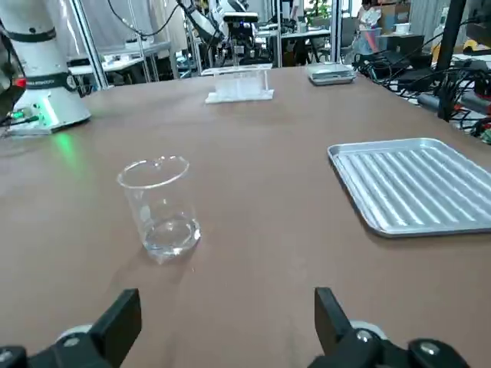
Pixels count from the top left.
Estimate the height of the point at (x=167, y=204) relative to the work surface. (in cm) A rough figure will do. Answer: approximately 7 centimeters
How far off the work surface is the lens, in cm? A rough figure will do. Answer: approximately 23 centimeters
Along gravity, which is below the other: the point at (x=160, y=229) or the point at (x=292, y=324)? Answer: the point at (x=292, y=324)
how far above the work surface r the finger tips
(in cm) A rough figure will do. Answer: approximately 11 centimeters
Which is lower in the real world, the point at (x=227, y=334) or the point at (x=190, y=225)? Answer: the point at (x=227, y=334)
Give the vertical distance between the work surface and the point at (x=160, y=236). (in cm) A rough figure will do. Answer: approximately 3 centimeters
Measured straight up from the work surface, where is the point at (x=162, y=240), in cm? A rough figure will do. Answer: approximately 2 centimeters
